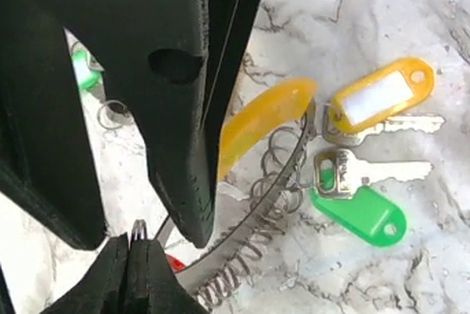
**Would the yellow-tagged key near (391, 91) be cut away before the middle if you cropped the photo bit by bit from its right side?
(A) no
(B) yes**
B

**In OpenGL-style texture coordinates with v = 0 at the bottom of the image, which has the smaller v, the green-tagged key near (369, 214) or the yellow-tagged key near (391, 91)?
(A) the yellow-tagged key
(B) the green-tagged key**
B

